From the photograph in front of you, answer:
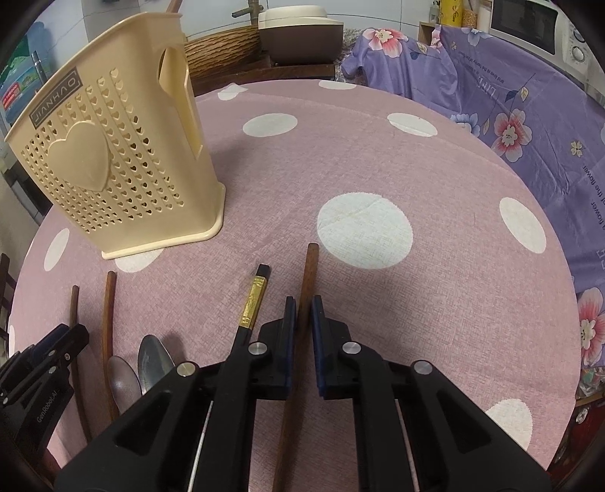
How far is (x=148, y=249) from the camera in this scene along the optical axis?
0.159m

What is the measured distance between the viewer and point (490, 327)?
108mm

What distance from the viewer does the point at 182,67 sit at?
9.8cm

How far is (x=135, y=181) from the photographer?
110 millimetres

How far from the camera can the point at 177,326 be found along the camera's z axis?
4.95 inches

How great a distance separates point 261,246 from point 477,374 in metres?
0.165

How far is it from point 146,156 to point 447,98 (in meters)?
0.828

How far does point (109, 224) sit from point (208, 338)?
0.384 ft

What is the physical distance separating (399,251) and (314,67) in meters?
0.603

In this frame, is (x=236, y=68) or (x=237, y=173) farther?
(x=236, y=68)

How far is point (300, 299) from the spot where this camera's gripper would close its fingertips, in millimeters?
6

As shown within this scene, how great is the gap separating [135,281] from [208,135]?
0.683 ft

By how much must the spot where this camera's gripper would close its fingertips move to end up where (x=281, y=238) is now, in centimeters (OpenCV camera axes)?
(-1.5, -4.1, 3.0)

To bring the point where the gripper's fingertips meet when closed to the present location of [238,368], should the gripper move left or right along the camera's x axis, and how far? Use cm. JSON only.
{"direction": "left", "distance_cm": 2.2}

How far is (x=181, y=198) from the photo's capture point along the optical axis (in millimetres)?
131

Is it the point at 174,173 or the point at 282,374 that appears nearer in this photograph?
the point at 282,374

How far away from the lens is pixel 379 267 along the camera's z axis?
0.465 feet

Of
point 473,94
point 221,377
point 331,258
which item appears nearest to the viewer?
point 221,377

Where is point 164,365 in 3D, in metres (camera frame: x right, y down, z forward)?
(-0.072, 0.063, 0.094)

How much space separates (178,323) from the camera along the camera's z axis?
127 millimetres

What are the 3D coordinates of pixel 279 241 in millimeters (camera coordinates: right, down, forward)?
(-16, -2, 158)

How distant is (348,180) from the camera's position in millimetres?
190

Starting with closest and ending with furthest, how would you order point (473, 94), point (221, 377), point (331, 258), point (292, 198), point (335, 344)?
point (221, 377), point (335, 344), point (331, 258), point (292, 198), point (473, 94)

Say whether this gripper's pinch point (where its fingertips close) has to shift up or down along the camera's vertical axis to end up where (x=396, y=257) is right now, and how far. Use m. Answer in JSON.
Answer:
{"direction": "up", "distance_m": 0.028}

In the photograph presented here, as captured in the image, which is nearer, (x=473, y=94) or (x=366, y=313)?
(x=366, y=313)

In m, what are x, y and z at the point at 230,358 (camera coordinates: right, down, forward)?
(-0.025, 0.040, 0.072)

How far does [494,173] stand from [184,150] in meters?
0.307
